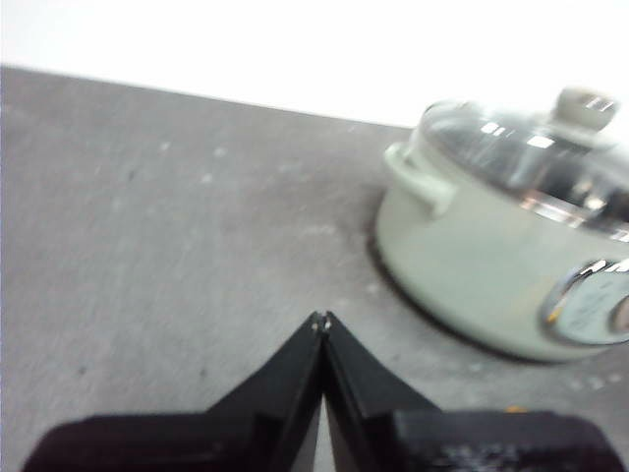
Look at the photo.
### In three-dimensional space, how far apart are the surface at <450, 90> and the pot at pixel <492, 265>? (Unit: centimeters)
57.3 centimeters.

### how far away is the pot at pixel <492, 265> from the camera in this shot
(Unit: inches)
12.6 inches.

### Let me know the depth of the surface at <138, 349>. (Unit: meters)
0.296 meters.

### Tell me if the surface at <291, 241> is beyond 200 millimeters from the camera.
Yep.

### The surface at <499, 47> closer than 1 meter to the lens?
Yep.

